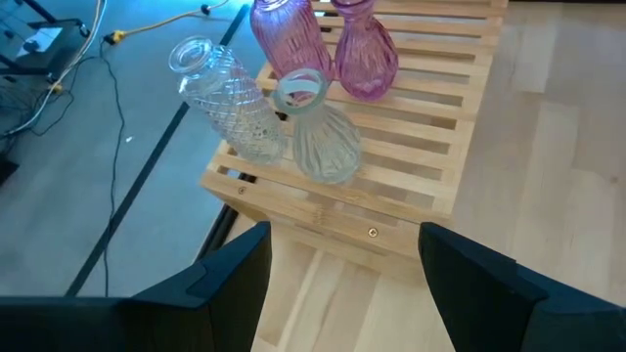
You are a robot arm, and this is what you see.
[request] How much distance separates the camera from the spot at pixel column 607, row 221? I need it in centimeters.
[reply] About 37.1 centimeters
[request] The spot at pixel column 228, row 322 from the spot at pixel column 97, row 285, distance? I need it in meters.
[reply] About 1.885 meters
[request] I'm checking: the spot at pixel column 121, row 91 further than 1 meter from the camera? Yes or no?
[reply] Yes
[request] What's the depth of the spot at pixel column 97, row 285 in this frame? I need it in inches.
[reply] About 60.8 inches
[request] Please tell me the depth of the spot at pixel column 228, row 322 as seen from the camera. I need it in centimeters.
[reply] About 6.7 centimeters
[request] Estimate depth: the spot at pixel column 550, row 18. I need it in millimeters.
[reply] About 511 millimeters
